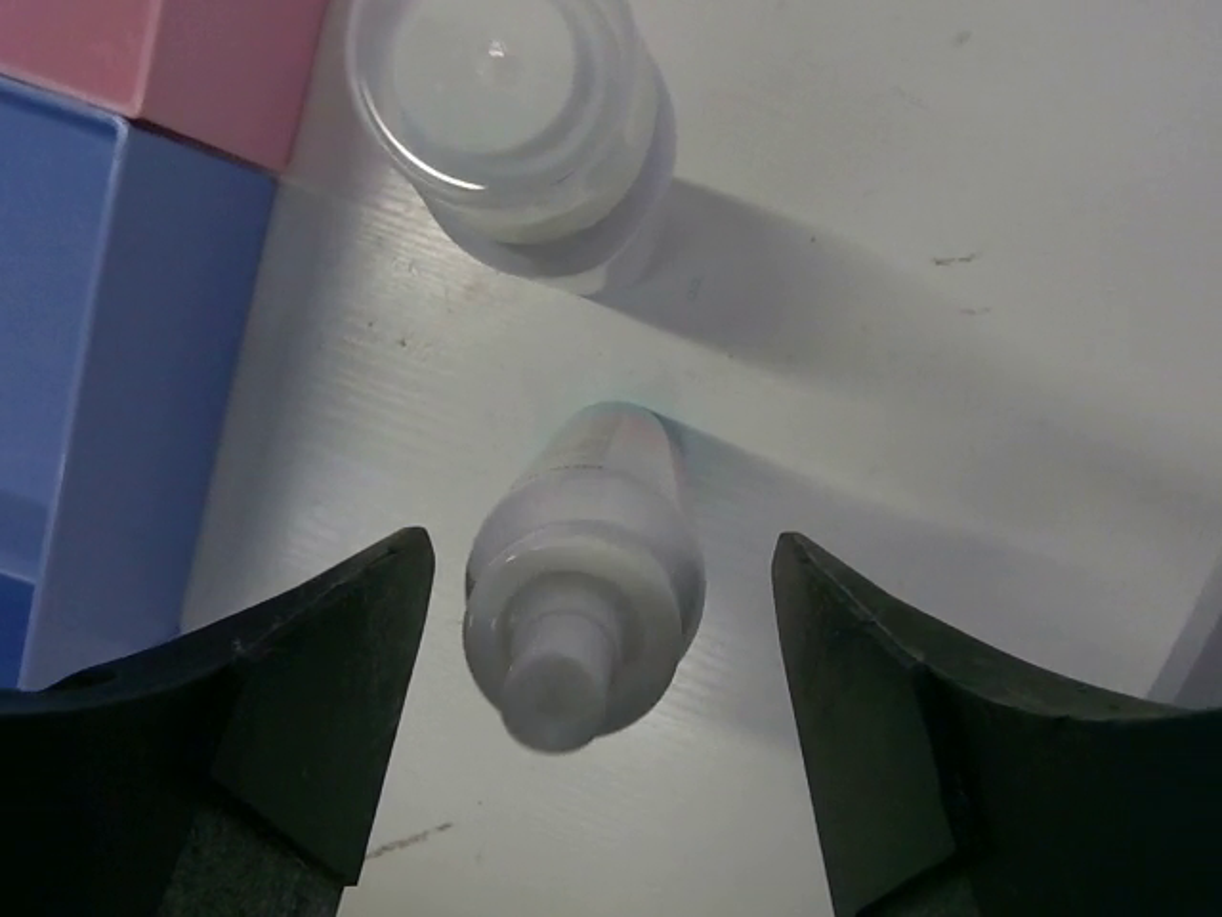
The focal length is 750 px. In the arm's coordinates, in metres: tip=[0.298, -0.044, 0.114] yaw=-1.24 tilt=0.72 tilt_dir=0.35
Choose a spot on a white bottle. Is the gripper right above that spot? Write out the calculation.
White bottle: at (583, 568)
Spot straight below the gripper: (598, 549)
Error right in the image: about -0.001 m
Error up in the image: about 0.004 m
Image right, in the arm's axes = (cos(yaw), sin(yaw)) = (cos(-1.24), sin(-1.24)) = (0.325, -0.946)
Image up, in the arm's axes = (-sin(yaw), cos(yaw)) = (0.946, 0.325)
Move = error right * image right + error up * image up = -0.001 * (0.325, -0.946) + 0.004 * (0.946, 0.325) = (0.003, 0.002) m
New position = tip + move = (0.298, -0.044) + (0.003, 0.002) = (0.301, -0.042) m
Length of the move = sqrt(0.003^2 + 0.002^2) = 0.004 m
Lined up (within 0.02 m)? 0.004 < 0.02, so yes
